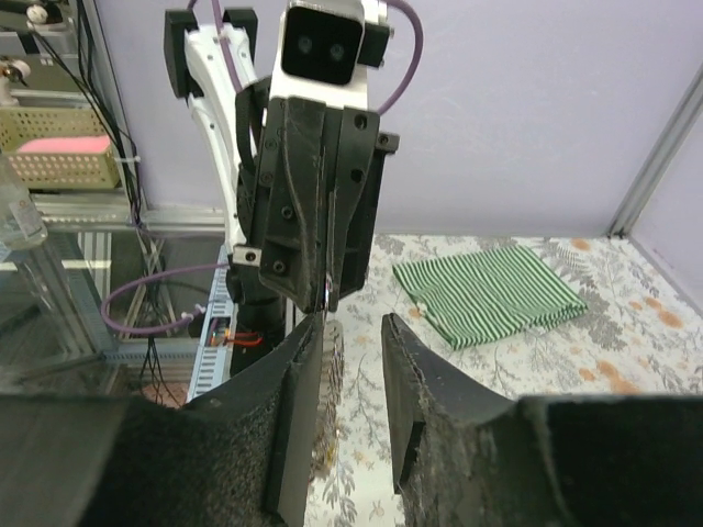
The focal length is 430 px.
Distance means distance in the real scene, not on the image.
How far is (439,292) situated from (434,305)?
3.6 centimetres

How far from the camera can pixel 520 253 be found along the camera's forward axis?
0.818 meters

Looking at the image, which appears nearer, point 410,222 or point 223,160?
point 223,160

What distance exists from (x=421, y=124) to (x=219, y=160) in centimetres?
41.3

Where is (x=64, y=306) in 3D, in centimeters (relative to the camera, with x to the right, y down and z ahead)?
(-43.7, 5.8, 63.8)

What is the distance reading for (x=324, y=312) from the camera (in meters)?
0.172

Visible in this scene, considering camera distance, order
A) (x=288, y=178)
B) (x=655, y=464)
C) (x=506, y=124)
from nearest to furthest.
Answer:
(x=655, y=464), (x=288, y=178), (x=506, y=124)

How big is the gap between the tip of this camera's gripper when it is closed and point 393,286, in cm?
58.5

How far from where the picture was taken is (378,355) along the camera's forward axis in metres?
0.615

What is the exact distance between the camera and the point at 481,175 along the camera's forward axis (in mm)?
859

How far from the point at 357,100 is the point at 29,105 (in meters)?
1.216

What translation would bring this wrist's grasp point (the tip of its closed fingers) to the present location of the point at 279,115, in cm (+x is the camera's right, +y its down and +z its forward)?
(-4.0, -10.1, 8.2)

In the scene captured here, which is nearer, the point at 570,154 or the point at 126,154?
the point at 126,154

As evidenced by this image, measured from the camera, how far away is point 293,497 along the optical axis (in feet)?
0.270

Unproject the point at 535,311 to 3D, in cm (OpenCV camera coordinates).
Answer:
(29.1, 6.9, 69.4)

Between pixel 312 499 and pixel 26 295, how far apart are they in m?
0.531

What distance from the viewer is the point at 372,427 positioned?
52.9cm

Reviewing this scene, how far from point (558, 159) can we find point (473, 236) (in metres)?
0.226

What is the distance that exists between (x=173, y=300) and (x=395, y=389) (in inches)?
25.14

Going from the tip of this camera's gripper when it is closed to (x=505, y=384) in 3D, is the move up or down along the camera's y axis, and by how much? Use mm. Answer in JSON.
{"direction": "down", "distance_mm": 143}

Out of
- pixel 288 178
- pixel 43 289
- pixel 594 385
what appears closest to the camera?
pixel 288 178

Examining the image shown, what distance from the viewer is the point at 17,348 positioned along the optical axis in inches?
22.55

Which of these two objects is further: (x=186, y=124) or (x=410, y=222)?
(x=410, y=222)

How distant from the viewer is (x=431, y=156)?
2.694 ft

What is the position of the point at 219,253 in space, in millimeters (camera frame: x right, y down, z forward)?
(-250, -28, 789)

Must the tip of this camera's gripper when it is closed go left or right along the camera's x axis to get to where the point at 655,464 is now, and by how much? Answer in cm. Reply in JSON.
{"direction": "right", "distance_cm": 2.3}

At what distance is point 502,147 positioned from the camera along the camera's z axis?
2.700 feet
